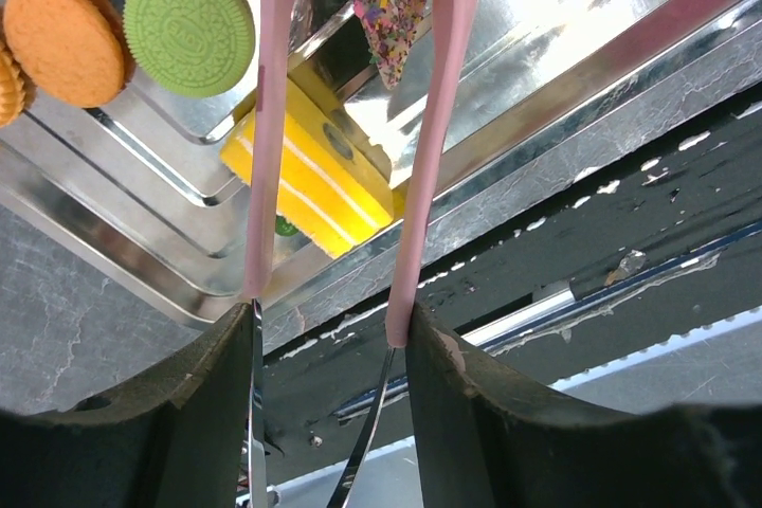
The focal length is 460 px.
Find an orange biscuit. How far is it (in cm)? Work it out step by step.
Location: (61, 37)
Opposite edges: (14, 53), (123, 53)
Span in pixels = 123 − 14 = 109 px
Physical span ≈ 4.2 cm
Distance from the camera = focal length × physical span ÷ span in pixels = 460 × 4.2 ÷ 109 = 17.7 cm
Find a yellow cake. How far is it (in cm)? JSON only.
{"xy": [336, 200], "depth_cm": 17.6}
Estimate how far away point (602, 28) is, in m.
0.16
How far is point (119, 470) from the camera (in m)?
0.05
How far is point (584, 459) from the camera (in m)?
0.04
